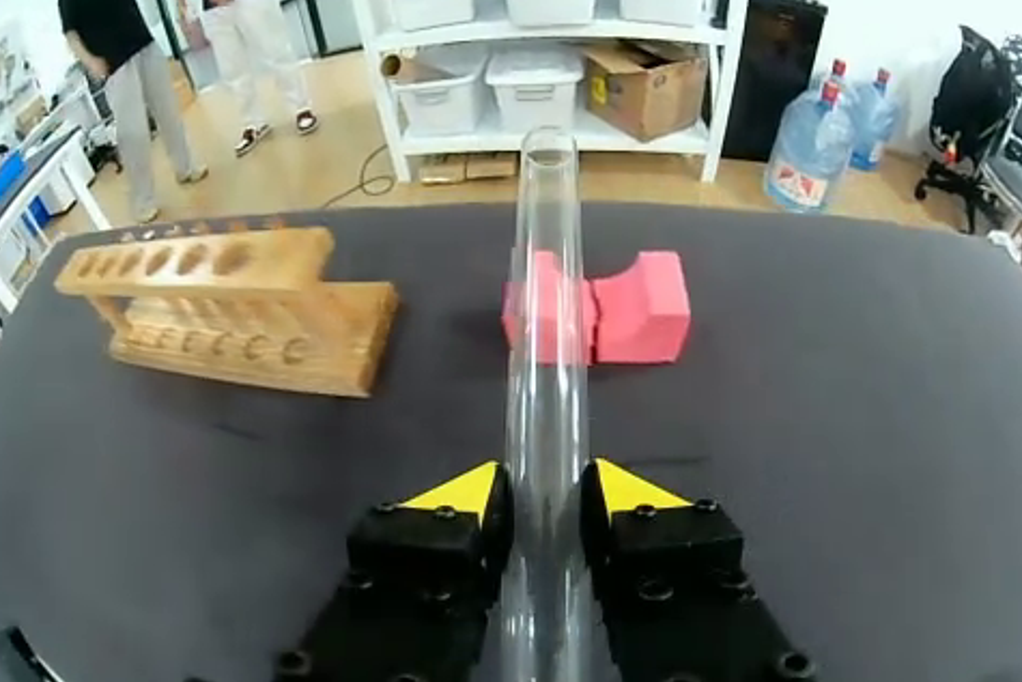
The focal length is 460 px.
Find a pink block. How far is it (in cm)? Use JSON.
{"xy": [642, 304], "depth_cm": 20.6}
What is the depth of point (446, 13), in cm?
113.9
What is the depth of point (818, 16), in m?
1.154
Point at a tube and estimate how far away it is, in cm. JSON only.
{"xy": [547, 590], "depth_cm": 8.9}
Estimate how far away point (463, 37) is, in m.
1.181
